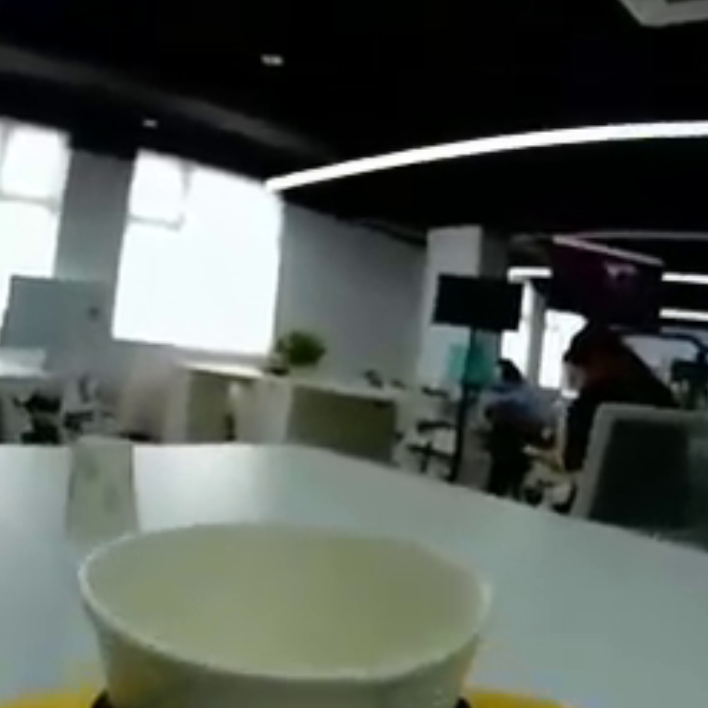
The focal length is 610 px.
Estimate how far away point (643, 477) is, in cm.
131.3
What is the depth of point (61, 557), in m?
0.455
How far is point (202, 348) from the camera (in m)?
5.840
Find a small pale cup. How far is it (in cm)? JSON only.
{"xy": [96, 485], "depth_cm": 50.1}
